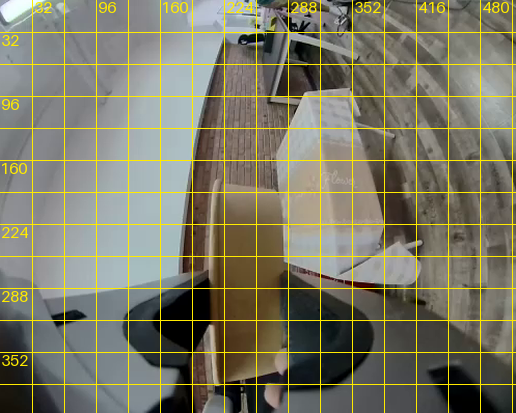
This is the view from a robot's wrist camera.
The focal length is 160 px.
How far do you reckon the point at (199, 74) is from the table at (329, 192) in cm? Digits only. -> 202
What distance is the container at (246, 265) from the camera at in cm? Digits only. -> 10
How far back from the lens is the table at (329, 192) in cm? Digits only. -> 54
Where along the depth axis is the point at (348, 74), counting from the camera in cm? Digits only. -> 123
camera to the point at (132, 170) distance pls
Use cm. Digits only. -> 107
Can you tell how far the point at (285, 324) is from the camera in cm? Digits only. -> 9
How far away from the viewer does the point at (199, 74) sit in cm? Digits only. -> 146
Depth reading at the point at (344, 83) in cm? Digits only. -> 131
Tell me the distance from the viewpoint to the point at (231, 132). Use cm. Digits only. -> 145
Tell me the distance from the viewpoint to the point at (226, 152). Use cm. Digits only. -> 137
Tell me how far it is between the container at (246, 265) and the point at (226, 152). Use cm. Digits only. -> 141
